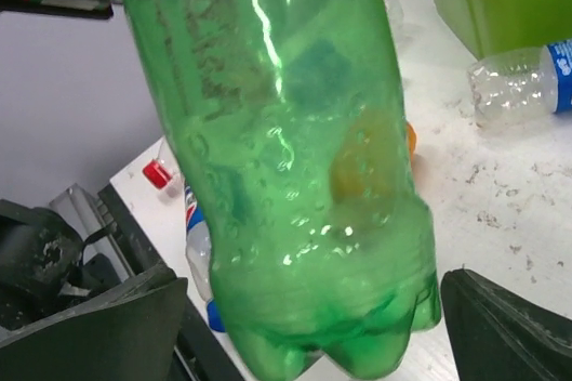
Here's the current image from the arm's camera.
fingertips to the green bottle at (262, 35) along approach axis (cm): 0.7
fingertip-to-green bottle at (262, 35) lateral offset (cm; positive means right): -0.9
